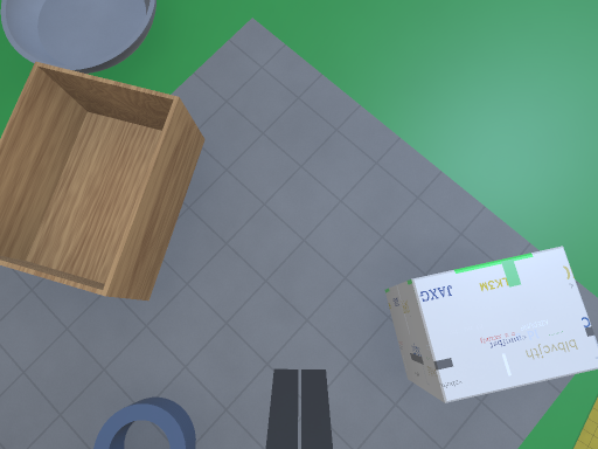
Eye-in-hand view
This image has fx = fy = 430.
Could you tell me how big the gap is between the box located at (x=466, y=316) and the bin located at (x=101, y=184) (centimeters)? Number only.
13.2

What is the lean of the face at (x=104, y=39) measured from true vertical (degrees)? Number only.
90

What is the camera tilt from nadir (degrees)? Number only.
13

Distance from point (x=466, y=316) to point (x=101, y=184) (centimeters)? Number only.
22.2

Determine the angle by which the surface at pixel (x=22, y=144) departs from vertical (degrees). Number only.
0

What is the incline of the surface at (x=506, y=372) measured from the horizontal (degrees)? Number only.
0

